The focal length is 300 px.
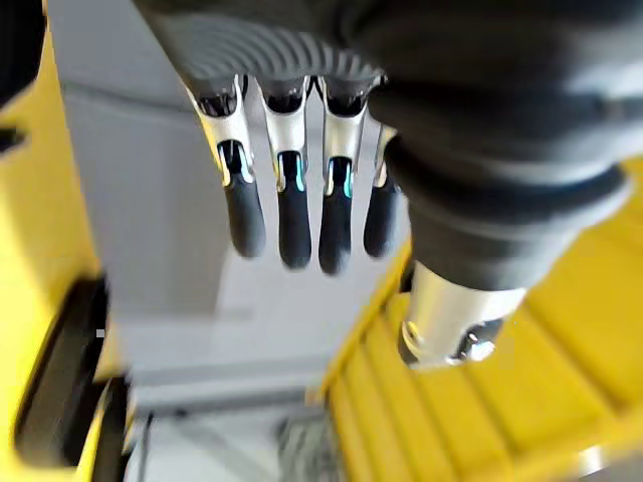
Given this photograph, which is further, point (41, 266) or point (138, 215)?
point (138, 215)

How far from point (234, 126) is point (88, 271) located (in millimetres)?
534

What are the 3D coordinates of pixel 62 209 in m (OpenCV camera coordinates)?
(-0.362, -0.054, 0.408)

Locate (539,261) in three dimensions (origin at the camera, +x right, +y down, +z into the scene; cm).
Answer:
(4.0, 0.2, 5.7)

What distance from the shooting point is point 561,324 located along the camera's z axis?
1.637 ft

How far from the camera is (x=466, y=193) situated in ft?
0.175

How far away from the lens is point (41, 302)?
361mm

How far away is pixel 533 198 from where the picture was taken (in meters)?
0.050

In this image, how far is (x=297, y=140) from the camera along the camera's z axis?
0.456 ft

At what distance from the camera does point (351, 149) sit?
0.130m

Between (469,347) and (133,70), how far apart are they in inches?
31.45

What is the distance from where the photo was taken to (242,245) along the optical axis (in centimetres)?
13.7

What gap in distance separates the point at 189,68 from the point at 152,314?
3.860 feet

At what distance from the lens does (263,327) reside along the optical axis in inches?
51.44

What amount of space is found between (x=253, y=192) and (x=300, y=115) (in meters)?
0.040

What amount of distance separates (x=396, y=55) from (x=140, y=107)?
782mm

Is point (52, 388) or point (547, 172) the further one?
point (52, 388)

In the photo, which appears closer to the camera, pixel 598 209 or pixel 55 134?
pixel 598 209

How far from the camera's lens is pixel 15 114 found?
0.949ft

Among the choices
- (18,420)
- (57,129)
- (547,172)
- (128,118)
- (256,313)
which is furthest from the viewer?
(256,313)

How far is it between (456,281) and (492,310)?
0.037 feet

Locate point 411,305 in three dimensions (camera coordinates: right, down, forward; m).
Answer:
(0.022, 0.015, 0.079)

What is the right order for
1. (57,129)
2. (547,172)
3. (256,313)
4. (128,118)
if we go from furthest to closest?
(256,313), (128,118), (57,129), (547,172)
